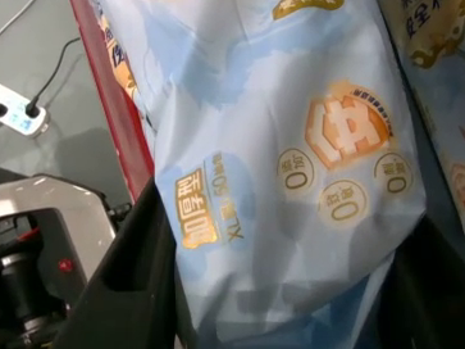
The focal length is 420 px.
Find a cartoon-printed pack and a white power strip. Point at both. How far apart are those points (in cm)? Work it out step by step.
Cartoon-printed pack: at (327, 184), depth ≈ 8.6 cm
White power strip: at (16, 119), depth ≈ 114.0 cm
Difference across the image ≈ 63.7 cm
Depth difference = 114.0 - 8.6 = 105.4 cm
Distance = √(difference across the image² + depth difference²) = √(63.7² + 105.4²) = 123.2 cm
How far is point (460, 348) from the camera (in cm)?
7.0
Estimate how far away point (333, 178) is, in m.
0.09
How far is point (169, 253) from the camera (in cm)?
9.0
